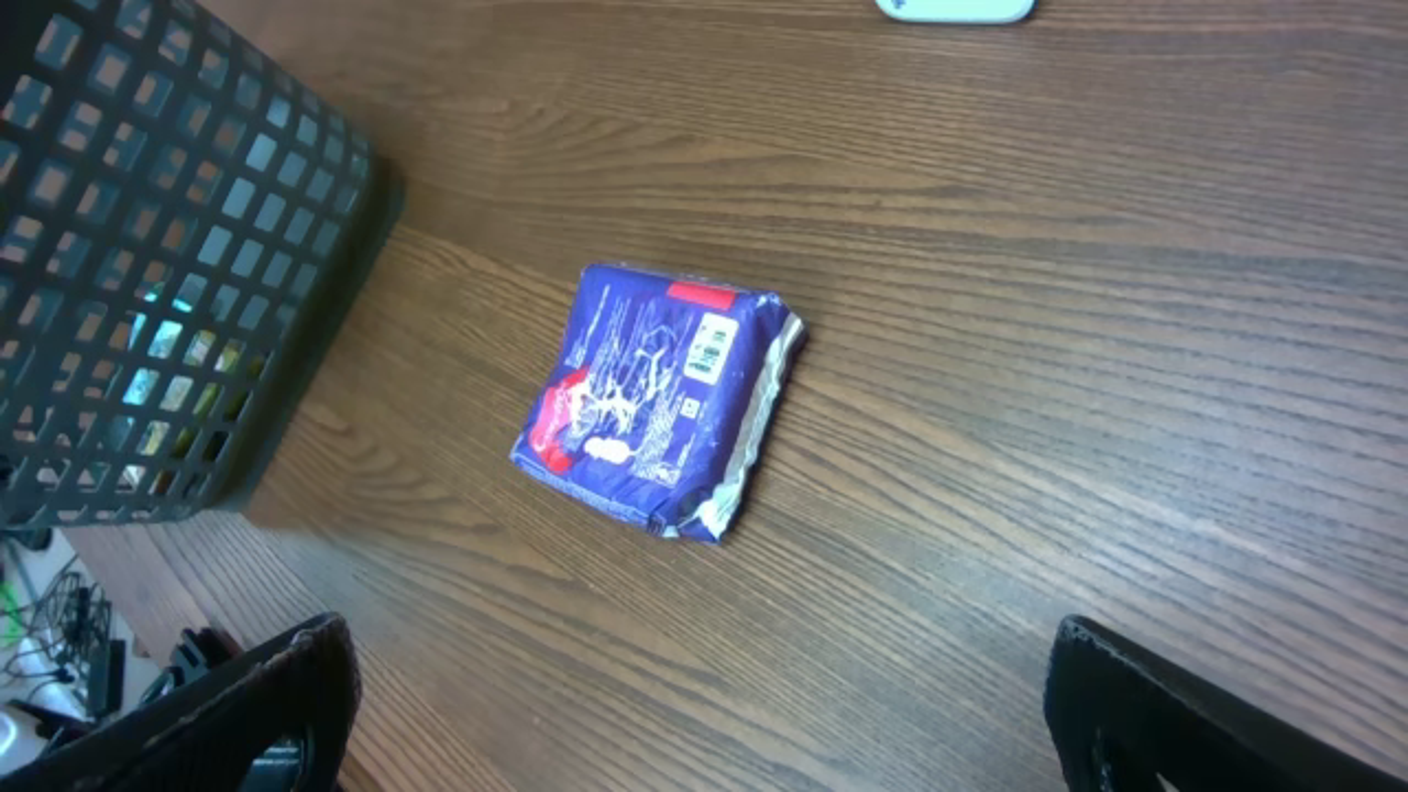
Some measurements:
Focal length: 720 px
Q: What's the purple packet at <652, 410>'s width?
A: 12.1 centimeters.
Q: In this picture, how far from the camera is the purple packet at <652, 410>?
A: 35.7 centimeters.
